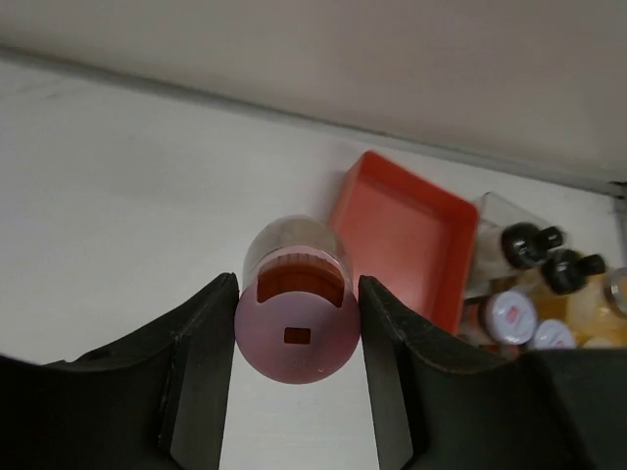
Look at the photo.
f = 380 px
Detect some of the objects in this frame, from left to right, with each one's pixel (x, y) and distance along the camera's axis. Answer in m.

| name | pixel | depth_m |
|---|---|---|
| red plastic bin | [397, 227] | 0.529 |
| bottle with black cap | [502, 253] | 0.466 |
| jar with white lid | [508, 317] | 0.435 |
| bottle with black cap | [565, 272] | 0.459 |

